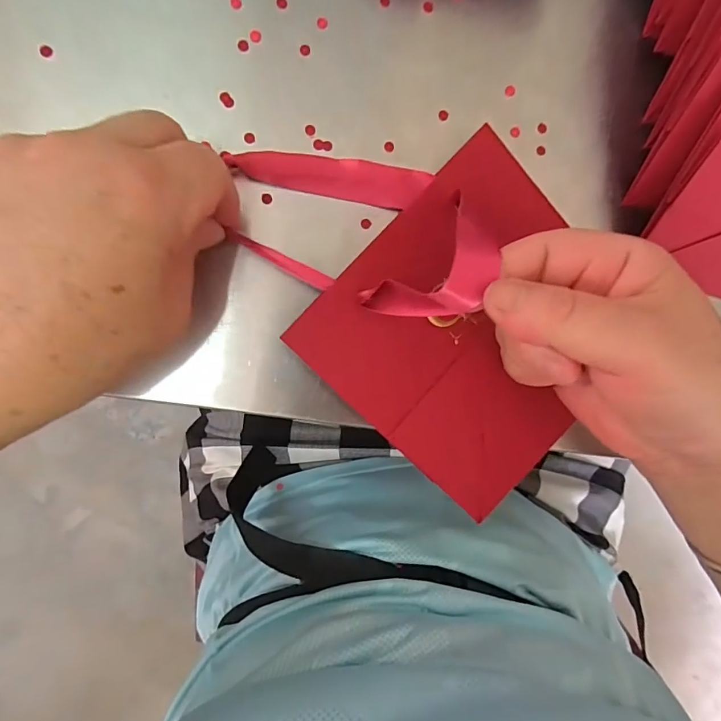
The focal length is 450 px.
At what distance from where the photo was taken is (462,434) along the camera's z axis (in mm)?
223

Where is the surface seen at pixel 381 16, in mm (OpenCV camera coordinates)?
(10, -165, 215)

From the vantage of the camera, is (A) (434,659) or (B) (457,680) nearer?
(B) (457,680)

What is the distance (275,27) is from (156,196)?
0.426 ft

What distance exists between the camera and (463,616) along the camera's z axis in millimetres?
235

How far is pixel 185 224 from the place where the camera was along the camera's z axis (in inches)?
5.79

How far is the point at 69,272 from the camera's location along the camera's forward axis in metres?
0.127

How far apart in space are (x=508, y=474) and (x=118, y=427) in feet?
3.077

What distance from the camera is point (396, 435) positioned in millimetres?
220

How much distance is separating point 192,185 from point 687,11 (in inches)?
9.53

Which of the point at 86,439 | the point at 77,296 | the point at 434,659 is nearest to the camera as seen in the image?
the point at 77,296

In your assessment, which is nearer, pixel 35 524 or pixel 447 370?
pixel 447 370

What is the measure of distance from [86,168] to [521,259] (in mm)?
148

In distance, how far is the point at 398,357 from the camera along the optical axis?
21.7 cm

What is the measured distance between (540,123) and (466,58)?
4.9cm

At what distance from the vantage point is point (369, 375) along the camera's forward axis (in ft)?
0.707

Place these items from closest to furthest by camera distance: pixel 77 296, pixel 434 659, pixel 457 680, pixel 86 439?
pixel 77 296 < pixel 457 680 < pixel 434 659 < pixel 86 439

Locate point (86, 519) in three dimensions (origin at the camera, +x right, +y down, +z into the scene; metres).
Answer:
(-0.586, 0.339, 0.962)

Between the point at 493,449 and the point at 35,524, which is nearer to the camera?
the point at 493,449

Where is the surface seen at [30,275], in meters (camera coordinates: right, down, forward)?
(-0.091, -0.023, 0.125)

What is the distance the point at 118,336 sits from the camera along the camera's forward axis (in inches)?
5.53

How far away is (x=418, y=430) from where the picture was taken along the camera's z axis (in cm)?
22.1

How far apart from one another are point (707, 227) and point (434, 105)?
147 millimetres
